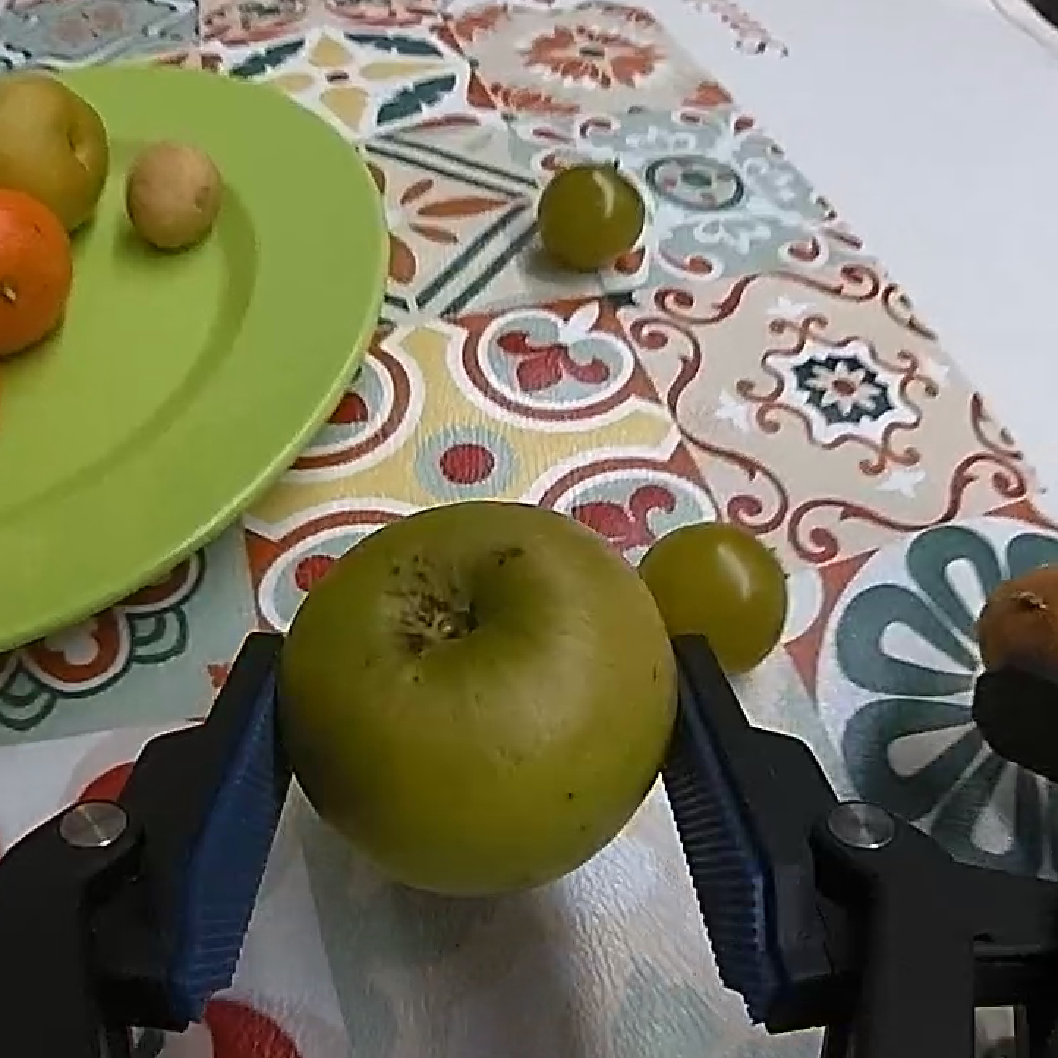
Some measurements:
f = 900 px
So how far away from us is the green plate in this picture? Answer: 0.202 metres.
Give the 3D distance separating the big green apple at [481, 670] and the green plate at [188, 372]. Answer: 0.132 metres.
I'm curious how wide the big green apple at [481, 670] is. Answer: 0.047 metres.
